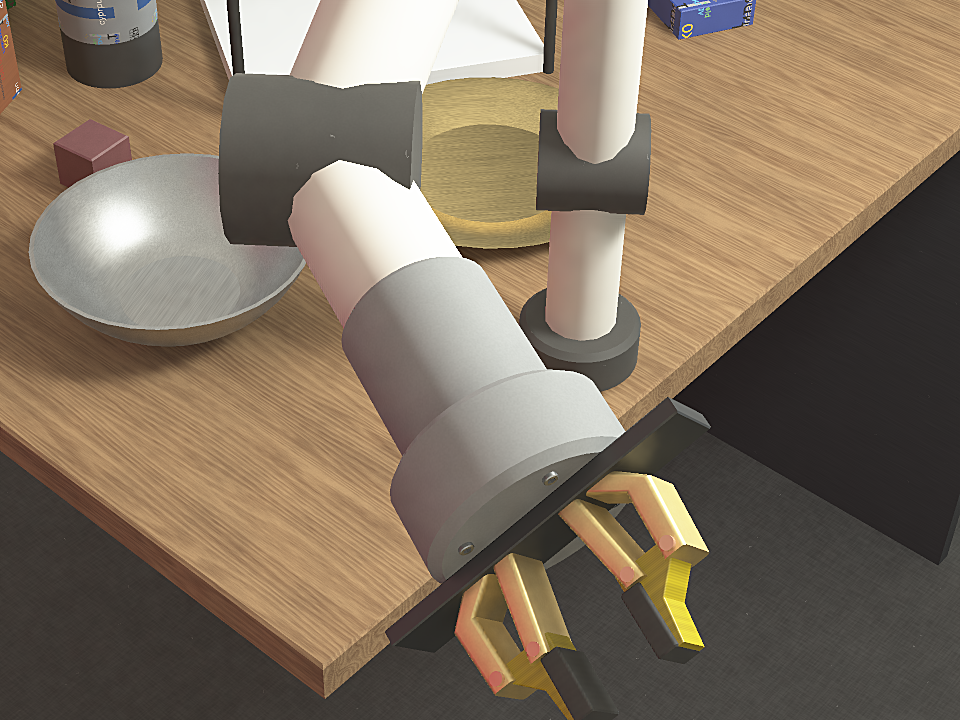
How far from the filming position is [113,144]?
1.234 m

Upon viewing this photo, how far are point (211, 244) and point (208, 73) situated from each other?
0.227m

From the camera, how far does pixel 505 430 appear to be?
503 mm

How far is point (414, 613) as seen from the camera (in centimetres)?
52.9

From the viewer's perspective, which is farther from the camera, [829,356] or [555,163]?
[829,356]

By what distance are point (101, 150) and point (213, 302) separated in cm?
15.8

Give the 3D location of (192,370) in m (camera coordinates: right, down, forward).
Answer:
(-0.185, 0.007, 1.116)

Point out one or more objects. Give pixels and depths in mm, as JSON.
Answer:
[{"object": "bowl", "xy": [155, 255], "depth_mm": 1194}]

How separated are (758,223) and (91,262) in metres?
0.469

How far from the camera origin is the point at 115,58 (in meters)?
1.336

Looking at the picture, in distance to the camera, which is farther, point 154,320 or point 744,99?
point 744,99

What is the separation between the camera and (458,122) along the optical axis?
1318mm

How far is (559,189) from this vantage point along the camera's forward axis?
1.005 metres

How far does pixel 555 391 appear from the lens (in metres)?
0.514

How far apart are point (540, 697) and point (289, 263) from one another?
30.65 inches

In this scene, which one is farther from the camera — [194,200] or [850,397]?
[850,397]

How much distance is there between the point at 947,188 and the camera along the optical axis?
5.436 feet

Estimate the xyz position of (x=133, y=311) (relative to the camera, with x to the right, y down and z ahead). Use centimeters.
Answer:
(-23.0, -3.2, 115.2)
